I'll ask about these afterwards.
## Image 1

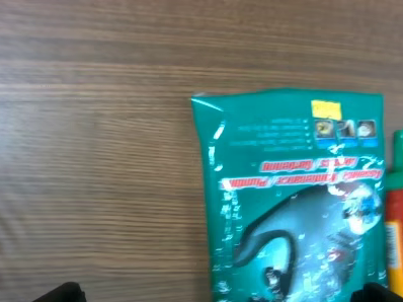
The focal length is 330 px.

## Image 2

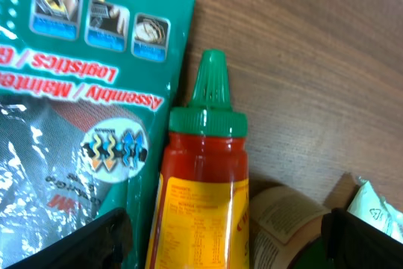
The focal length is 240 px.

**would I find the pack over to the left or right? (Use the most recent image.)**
Left

